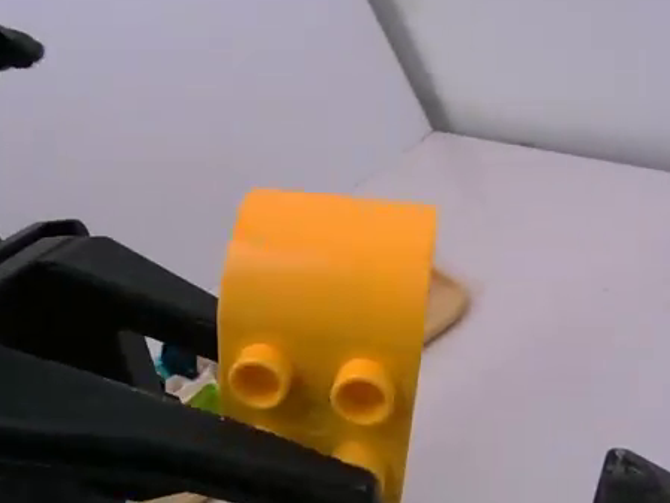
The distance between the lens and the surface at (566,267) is 46.2 cm.
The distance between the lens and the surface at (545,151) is 64.1 cm.
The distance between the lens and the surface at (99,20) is 66.1 cm.
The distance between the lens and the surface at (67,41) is 65.6 cm.
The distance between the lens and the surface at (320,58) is 76.5 cm.
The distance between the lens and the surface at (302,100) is 77.2 cm.
